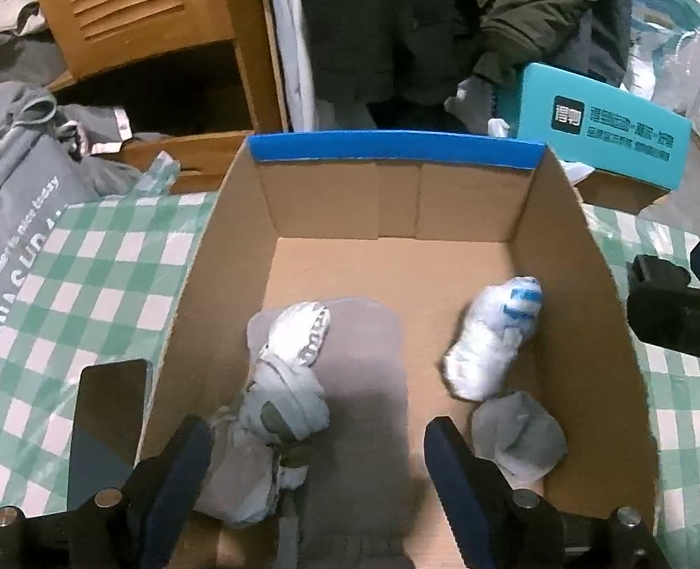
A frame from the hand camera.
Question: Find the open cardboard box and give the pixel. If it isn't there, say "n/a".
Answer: (594, 299)

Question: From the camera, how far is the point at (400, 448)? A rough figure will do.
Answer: 8 inches

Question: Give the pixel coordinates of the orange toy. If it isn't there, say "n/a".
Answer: n/a

